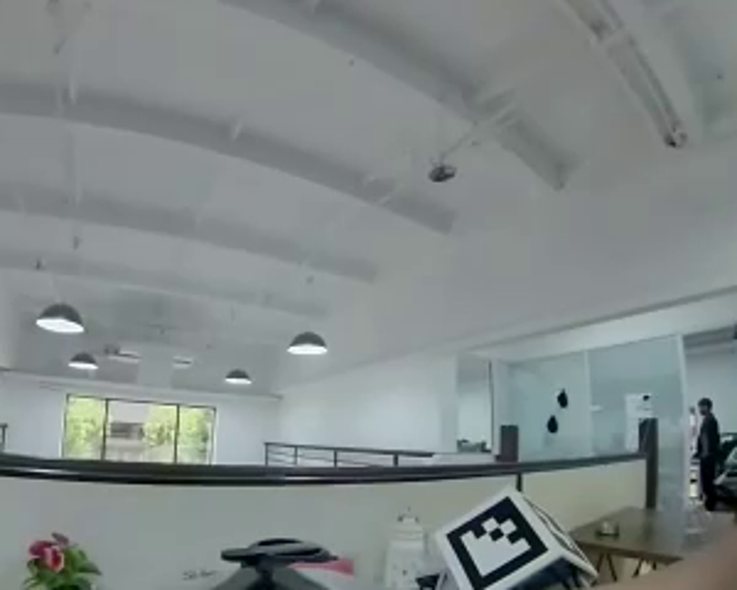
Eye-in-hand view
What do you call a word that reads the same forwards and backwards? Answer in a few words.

It's called a palindrome.

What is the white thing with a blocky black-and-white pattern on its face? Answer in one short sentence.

It is a box or cube with a printed square marker on it.

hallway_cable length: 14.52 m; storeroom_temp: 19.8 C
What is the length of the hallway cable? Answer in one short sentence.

The hallway cable is 14.52 m long.

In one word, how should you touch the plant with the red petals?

Gently

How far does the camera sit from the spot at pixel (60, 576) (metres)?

It's about 0.29 m away.

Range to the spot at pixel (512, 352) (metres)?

I'd estimate 5.27 m.

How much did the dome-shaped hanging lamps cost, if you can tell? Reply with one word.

Unknown

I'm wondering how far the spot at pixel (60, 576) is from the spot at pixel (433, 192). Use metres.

The distance is about 4.28 m.

